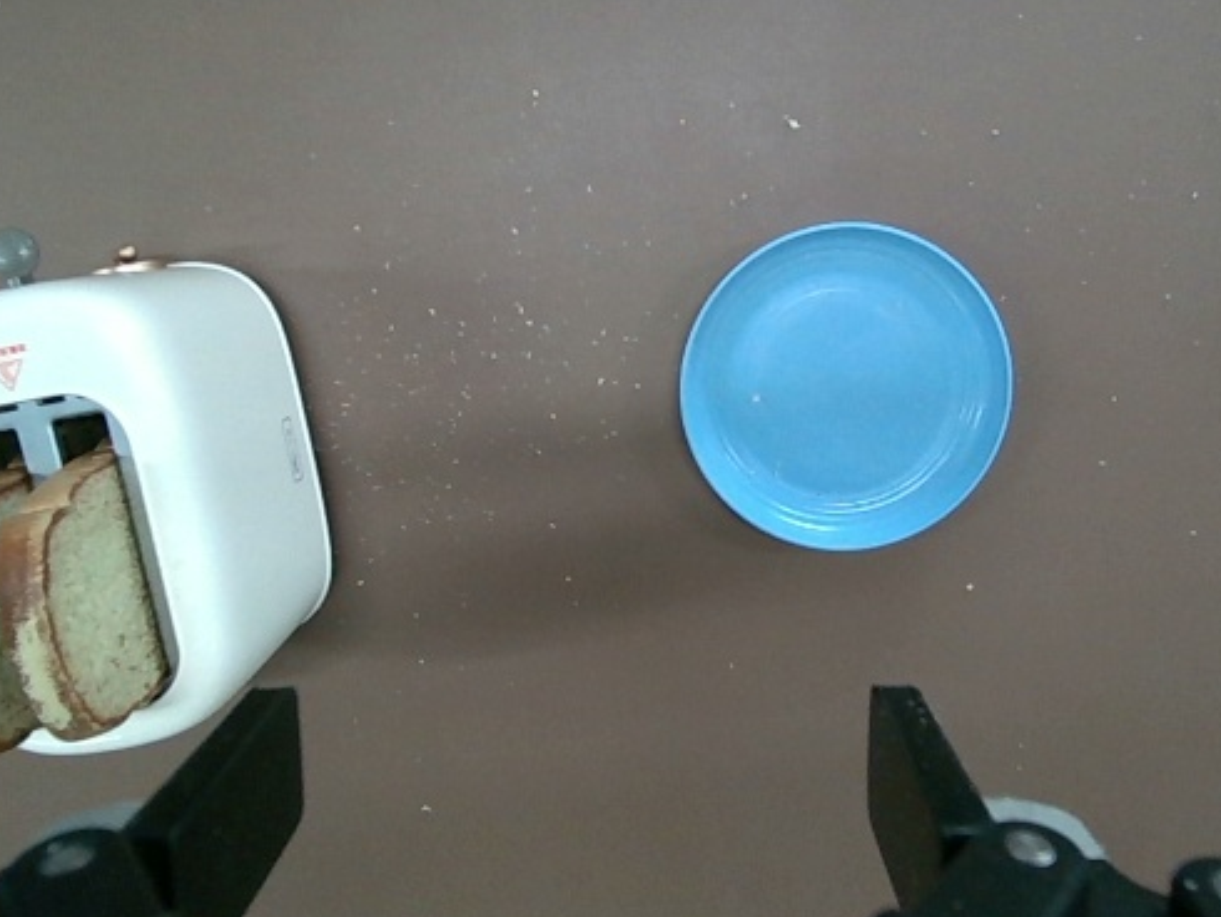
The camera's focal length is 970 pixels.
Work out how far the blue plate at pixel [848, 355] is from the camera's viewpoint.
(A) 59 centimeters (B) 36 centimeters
A
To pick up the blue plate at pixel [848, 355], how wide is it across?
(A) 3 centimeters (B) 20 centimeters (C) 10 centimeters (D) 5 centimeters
B
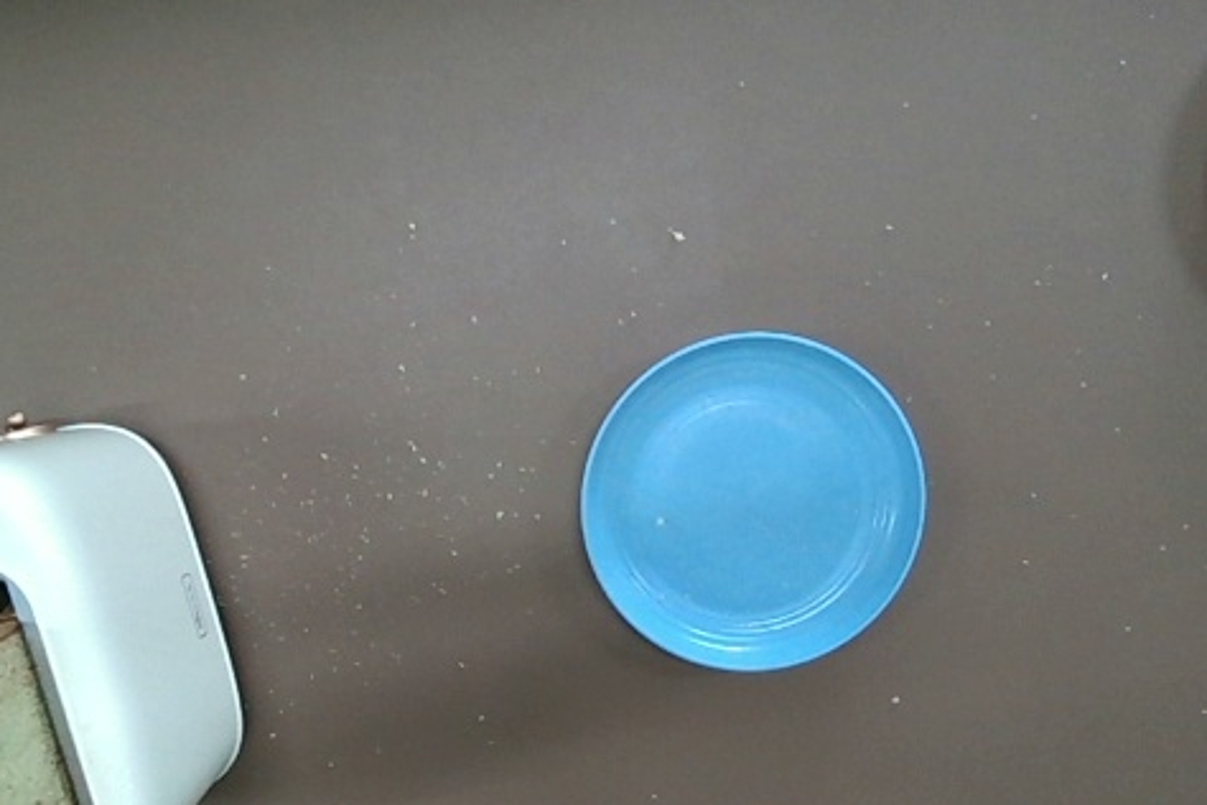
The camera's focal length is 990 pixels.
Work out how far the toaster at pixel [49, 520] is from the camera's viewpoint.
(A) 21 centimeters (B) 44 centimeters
B
